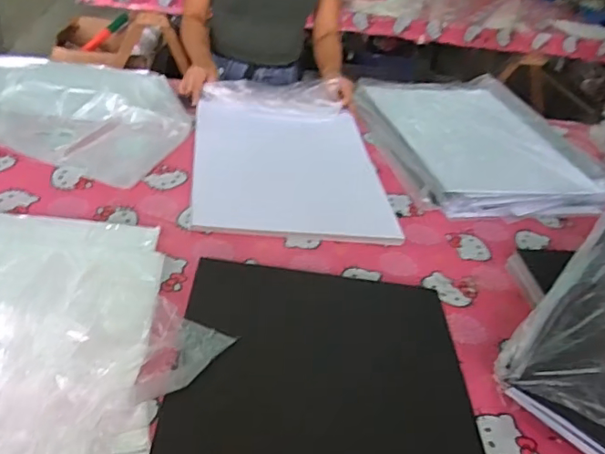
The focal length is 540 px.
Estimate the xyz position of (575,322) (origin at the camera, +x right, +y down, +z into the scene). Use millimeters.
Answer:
(387, 135, 799)

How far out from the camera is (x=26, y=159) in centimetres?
103.3

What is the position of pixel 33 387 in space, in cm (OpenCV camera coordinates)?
(-30.1, 18.0, 58.9)

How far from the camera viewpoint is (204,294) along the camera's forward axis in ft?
2.576

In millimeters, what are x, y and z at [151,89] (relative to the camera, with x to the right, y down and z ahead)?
(-382, -348, 1354)

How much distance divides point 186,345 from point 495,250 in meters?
0.638

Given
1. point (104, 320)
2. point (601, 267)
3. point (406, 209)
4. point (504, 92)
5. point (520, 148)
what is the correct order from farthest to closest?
1. point (504, 92)
2. point (520, 148)
3. point (406, 209)
4. point (601, 267)
5. point (104, 320)

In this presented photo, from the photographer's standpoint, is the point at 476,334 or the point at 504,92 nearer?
the point at 476,334

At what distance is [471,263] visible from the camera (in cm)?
100.7

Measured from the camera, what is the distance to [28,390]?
585 millimetres

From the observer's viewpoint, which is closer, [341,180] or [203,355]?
[203,355]

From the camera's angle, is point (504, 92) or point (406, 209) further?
point (504, 92)

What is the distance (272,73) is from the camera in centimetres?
153.6

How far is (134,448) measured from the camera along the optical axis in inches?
23.74

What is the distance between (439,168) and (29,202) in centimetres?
85.2

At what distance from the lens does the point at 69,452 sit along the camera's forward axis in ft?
1.917

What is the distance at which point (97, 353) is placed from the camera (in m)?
0.645

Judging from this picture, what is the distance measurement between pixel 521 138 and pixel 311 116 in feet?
1.698

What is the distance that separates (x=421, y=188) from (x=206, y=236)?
49.8 cm

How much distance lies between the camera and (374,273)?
940 millimetres

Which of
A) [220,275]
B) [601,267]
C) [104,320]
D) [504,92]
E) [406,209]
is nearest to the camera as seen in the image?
[104,320]

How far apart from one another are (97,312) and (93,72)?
0.935 meters

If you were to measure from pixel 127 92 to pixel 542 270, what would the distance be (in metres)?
1.016
